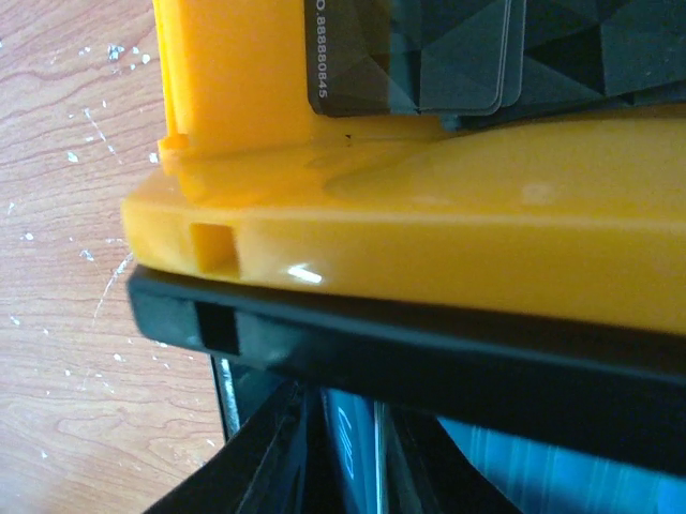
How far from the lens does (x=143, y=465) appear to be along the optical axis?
0.786ft

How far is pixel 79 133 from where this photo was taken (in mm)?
176

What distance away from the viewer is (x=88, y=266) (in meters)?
0.203

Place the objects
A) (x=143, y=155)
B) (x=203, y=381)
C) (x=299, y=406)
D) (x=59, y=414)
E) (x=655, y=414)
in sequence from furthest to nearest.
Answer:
(x=59, y=414)
(x=203, y=381)
(x=143, y=155)
(x=299, y=406)
(x=655, y=414)

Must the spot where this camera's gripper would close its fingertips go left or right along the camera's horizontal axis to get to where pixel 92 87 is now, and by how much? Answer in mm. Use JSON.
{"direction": "left", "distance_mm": 100}

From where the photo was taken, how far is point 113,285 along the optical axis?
0.652ft

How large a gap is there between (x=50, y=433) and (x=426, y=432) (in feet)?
1.050

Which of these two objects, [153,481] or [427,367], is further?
[153,481]

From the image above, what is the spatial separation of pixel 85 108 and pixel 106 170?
2.6 cm

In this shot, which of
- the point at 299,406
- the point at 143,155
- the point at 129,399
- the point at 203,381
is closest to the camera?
the point at 299,406

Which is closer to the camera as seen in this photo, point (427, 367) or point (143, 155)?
point (427, 367)

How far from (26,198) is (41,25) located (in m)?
0.087

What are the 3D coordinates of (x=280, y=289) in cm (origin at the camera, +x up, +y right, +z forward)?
(-0.5, -0.9, 6.1)

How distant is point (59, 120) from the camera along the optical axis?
0.591 ft

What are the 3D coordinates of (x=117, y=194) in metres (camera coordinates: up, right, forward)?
(0.026, -0.096, 0.177)

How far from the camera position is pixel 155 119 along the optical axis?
0.505ft

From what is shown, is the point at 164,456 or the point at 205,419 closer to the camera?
the point at 205,419

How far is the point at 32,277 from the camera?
232mm

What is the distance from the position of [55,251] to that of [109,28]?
0.392 ft

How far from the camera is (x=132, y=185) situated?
171 millimetres

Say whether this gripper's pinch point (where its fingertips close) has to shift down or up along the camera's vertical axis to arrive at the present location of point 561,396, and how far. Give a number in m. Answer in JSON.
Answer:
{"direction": "up", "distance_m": 0.017}

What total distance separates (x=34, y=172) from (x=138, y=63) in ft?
0.312

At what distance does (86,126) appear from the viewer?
17.3 cm

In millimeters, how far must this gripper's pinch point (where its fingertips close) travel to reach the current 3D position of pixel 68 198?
174

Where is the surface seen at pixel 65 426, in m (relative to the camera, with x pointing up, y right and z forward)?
(-0.113, -0.181, 0.271)

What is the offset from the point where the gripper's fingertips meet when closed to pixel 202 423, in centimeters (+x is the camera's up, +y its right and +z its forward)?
(-4.8, -6.9, 10.5)
